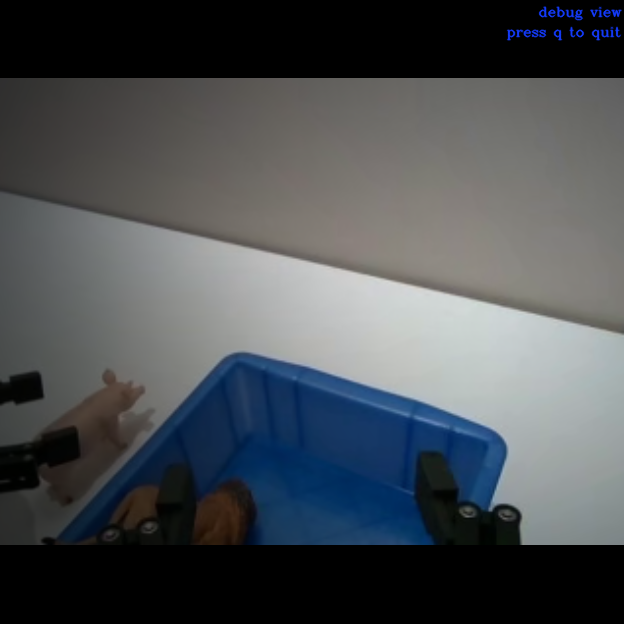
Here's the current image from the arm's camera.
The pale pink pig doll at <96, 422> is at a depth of thirty-five centimetres.
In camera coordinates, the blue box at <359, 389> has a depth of thirty-two centimetres.
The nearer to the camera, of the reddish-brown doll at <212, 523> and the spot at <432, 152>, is the reddish-brown doll at <212, 523>.
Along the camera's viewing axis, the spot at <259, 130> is fifty-three centimetres out.
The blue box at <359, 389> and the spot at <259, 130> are thirty-two centimetres apart.
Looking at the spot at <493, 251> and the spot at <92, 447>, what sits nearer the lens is the spot at <92, 447>.
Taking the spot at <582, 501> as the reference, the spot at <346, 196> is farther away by nineteen centimetres.
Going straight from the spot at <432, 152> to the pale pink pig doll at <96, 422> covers thirty-four centimetres.
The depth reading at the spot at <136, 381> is forty-four centimetres.
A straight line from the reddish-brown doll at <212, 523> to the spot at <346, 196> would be thirty-four centimetres long.
